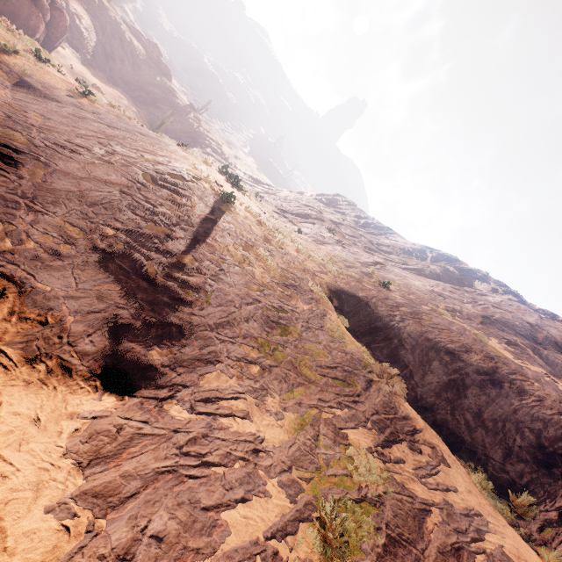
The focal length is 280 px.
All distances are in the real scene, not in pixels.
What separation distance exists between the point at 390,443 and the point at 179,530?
15.5ft

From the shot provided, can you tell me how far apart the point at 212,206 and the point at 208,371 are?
541 cm

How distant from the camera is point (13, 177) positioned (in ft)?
17.6

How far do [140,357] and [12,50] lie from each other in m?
15.8

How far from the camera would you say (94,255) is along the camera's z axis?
18.2ft

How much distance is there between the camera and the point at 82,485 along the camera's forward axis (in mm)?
3293

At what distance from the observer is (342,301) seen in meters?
11.6

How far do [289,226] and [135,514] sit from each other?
2086cm

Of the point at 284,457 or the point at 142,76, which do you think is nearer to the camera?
the point at 284,457

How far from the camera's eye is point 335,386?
6.98 meters

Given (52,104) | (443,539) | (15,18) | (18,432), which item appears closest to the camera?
(18,432)

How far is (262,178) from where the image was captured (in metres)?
58.8

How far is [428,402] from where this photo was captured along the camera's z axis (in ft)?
31.8

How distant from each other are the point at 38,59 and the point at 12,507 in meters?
19.2

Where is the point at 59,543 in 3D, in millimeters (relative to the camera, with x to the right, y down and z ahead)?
(-2167, 2570, 2746)

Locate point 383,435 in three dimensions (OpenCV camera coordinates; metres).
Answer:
(2.31, 3.48, 6.35)

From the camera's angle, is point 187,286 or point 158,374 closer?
point 158,374

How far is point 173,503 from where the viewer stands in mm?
3402

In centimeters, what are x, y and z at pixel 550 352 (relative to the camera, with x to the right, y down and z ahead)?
(1835, 488, 1916)

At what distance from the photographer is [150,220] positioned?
6.89 m

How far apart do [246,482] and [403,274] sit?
21.6 m

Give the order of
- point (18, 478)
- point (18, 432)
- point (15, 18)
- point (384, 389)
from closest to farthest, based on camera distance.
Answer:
point (18, 478) → point (18, 432) → point (384, 389) → point (15, 18)
